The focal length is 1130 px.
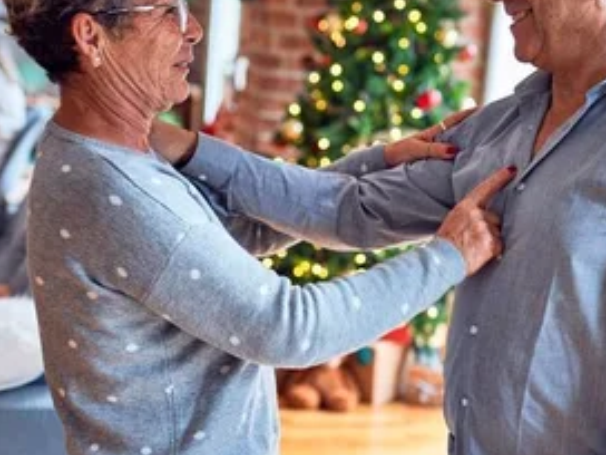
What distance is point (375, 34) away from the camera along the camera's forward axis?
4157 millimetres

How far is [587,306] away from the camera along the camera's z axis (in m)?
1.29

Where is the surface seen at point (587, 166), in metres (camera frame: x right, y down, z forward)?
(0.33, -0.07, 1.30)

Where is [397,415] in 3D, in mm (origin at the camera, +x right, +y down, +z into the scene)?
(360, 715, 4280)

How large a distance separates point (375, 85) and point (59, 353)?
281cm

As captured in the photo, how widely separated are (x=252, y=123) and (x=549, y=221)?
379 cm

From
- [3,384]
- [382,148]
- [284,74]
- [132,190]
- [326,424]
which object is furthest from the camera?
[284,74]

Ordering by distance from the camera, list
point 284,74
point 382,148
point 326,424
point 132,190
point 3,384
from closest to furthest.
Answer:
point 132,190 → point 382,148 → point 3,384 → point 326,424 → point 284,74

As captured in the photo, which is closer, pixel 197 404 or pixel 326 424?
pixel 197 404

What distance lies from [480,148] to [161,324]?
51cm

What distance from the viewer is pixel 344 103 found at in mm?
4156

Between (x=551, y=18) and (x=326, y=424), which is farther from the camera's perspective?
(x=326, y=424)

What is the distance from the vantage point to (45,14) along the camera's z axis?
1.35m

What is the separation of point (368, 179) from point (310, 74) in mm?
2713

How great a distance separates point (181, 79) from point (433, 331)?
3030 millimetres

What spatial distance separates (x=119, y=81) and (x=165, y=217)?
0.66 ft

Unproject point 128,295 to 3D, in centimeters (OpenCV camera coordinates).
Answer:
(-21, 8, 134)

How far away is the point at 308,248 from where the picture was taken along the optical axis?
4214 mm

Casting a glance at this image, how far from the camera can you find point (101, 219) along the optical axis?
1.32 meters

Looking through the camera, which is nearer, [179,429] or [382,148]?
[179,429]

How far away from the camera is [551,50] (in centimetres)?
138

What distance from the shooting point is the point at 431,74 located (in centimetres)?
420

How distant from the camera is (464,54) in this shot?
423cm
